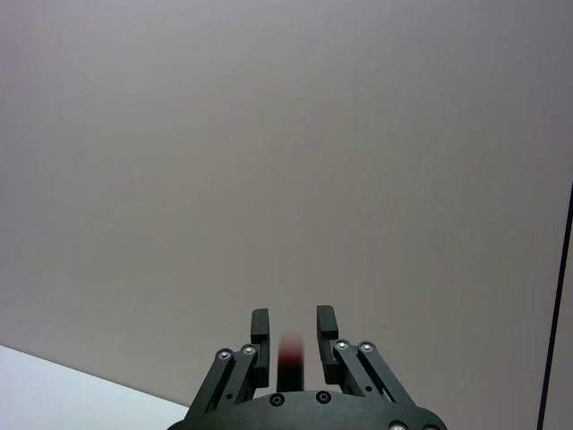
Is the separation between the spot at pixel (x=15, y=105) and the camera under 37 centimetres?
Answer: no
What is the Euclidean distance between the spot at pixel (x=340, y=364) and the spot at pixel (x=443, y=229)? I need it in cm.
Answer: Roughly 25.1 centimetres.
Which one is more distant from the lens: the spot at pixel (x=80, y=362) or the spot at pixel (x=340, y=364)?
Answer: The spot at pixel (x=80, y=362) is deeper.
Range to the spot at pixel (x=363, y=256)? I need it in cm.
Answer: Its depth is about 37.1 centimetres.
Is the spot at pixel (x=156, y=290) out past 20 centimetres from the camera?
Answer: yes
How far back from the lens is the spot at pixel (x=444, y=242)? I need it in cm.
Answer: Approximately 34.3 centimetres.
